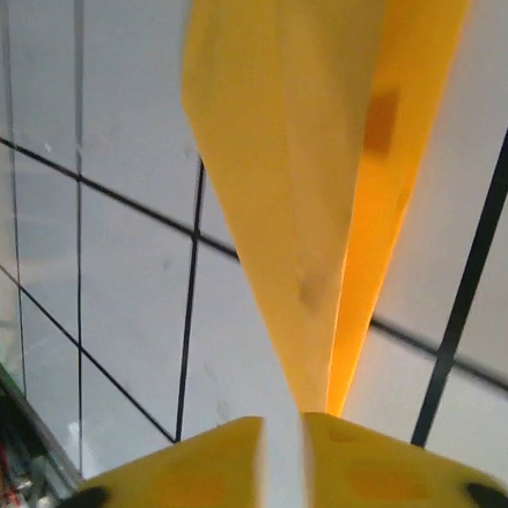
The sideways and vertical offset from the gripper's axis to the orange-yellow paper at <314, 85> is 0.4 inches to the right and 2.4 inches up.
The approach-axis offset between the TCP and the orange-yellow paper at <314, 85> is 2.6 inches.
